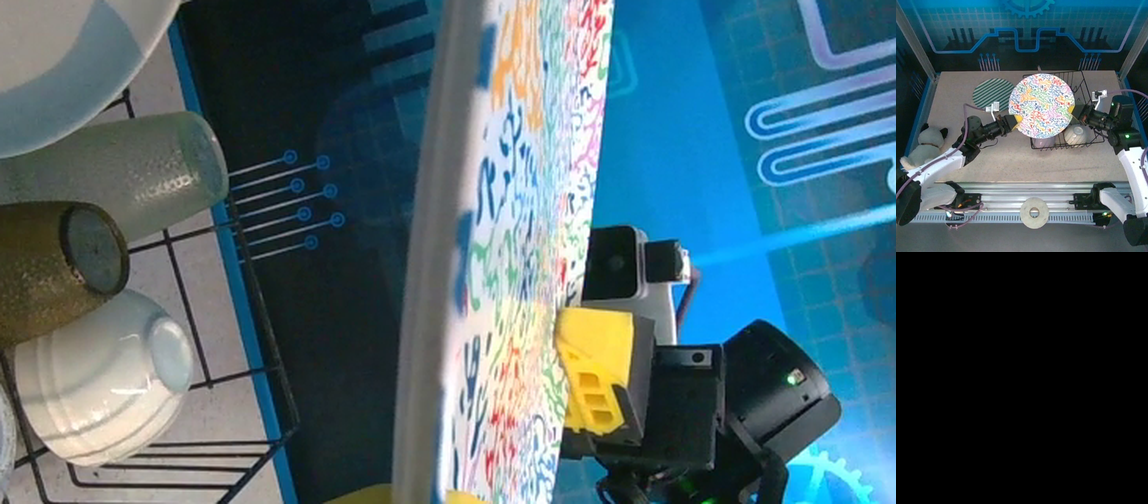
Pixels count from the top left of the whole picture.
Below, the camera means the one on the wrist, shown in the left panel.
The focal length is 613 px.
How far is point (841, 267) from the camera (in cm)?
66.7
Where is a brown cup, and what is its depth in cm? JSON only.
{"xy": [13, 270], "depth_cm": 28.0}
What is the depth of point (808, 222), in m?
0.671
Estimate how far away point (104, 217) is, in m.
0.313
